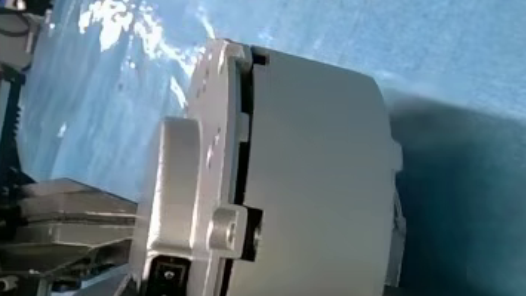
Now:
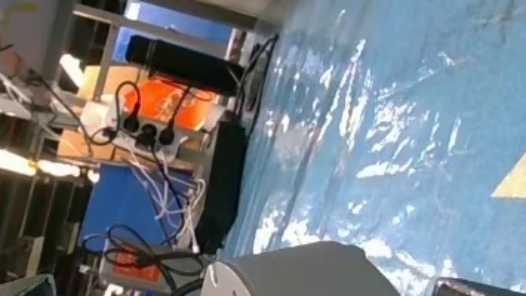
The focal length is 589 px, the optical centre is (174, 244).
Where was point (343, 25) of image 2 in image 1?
out of view
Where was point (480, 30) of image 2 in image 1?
out of view
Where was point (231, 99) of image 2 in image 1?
out of view
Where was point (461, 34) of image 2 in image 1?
out of view
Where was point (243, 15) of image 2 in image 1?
out of view
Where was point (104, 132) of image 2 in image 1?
out of view
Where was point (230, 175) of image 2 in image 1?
out of view
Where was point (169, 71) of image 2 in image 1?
out of view
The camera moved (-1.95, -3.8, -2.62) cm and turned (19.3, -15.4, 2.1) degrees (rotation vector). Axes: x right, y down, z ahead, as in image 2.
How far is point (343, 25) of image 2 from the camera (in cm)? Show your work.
In image 1: out of view, so can't triangulate
Depth by eye ≈ 52.6 cm
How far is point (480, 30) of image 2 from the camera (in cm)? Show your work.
In image 1: out of view, so can't triangulate
Depth by eye ≈ 26.4 cm
